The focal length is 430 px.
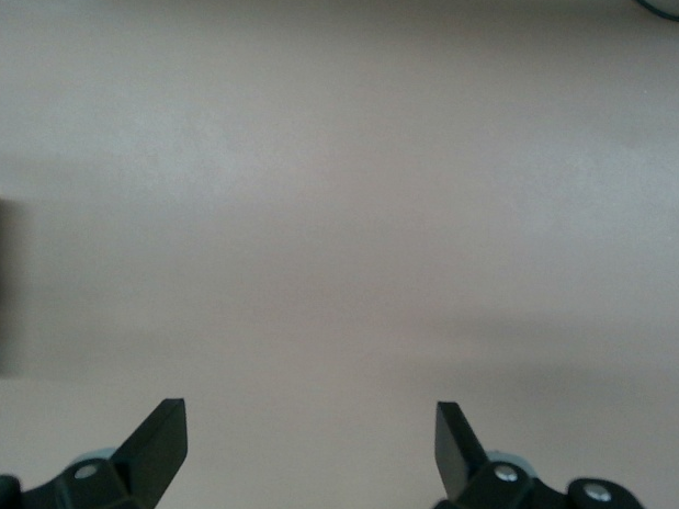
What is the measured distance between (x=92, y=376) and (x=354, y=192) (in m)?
0.452

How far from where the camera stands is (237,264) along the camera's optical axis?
580 millimetres

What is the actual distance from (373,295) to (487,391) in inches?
8.18

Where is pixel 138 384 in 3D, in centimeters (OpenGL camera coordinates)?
(-28.4, -18.4, -59.9)

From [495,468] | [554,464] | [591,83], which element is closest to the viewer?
[495,468]

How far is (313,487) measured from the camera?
1.976ft

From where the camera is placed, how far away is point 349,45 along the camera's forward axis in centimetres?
55.3

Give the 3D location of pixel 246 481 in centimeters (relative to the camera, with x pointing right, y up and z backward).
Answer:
(-13.4, -32.5, -60.5)

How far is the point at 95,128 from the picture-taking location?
572mm

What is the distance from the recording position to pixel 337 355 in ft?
1.923

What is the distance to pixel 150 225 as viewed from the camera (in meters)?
0.580

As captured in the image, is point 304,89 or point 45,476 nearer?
point 304,89

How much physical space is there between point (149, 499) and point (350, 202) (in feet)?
1.559

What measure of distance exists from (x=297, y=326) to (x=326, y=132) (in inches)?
10.41

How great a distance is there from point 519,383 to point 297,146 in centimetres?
44.3

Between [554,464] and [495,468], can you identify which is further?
[554,464]

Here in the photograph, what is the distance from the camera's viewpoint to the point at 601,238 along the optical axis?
0.562 metres

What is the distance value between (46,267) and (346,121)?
460 mm

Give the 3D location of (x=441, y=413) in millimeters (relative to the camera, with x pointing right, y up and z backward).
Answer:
(35, -54, -144)

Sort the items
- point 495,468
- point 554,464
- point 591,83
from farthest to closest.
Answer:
1. point 554,464
2. point 591,83
3. point 495,468

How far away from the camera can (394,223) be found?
56.9 cm

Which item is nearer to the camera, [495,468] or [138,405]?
[495,468]

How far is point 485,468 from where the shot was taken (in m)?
0.107
